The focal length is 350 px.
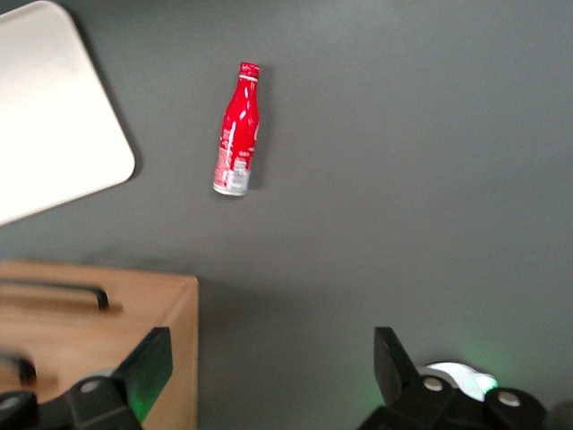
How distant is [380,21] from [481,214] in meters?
0.341

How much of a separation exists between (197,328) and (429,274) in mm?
417

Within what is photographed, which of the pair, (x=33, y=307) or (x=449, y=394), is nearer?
(x=449, y=394)

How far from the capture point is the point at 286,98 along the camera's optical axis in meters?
0.512

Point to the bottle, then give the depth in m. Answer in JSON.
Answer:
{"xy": [238, 130], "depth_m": 0.487}

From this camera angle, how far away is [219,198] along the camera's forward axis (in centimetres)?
55.3

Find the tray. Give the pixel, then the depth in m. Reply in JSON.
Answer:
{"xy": [45, 116], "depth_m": 0.514}

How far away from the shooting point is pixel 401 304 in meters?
0.609

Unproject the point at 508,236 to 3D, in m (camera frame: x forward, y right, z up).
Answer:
(0.576, 0.368, -0.035)

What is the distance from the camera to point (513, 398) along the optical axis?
0.087 metres

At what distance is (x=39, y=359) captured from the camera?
36.7 cm

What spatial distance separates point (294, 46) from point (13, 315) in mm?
519

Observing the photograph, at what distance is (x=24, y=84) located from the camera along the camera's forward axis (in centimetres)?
50.2

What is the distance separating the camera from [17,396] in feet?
0.307

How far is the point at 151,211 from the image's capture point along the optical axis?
55.8cm

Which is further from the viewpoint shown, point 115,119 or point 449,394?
point 115,119

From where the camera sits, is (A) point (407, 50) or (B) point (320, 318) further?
(B) point (320, 318)

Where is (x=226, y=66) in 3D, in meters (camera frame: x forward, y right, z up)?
(0.499, -0.094, 0.216)

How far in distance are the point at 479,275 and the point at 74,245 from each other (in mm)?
692
